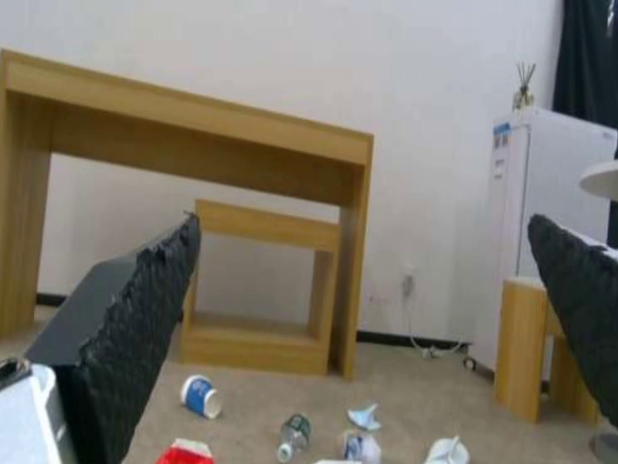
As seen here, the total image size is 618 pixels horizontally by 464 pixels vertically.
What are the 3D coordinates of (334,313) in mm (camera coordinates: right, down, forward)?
(121, 284, 1864)

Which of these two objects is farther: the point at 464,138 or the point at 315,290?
the point at 464,138

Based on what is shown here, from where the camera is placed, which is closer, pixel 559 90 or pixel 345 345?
pixel 345 345

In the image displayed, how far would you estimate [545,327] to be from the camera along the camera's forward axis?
1.56 meters

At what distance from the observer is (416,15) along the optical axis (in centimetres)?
246.2

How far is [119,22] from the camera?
215.8cm

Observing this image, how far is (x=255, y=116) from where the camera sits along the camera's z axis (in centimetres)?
163.6

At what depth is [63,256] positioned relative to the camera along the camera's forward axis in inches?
83.38

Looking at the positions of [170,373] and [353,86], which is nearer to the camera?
[170,373]

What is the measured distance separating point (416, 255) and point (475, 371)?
61.5cm

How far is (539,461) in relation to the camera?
4.083 feet

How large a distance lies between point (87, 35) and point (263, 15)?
913 millimetres

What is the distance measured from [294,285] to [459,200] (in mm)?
1132

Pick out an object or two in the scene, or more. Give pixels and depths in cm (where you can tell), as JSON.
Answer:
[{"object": "small bottle", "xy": [294, 436], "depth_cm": 109.4}, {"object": "white cabinet", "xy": [545, 207]}]

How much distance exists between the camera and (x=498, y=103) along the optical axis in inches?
101.34

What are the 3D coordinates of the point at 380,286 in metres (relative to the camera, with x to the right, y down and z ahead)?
(0.434, 0.250, 2.415)

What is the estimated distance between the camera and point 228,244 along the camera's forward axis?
7.422 feet

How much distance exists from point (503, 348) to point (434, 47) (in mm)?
1481
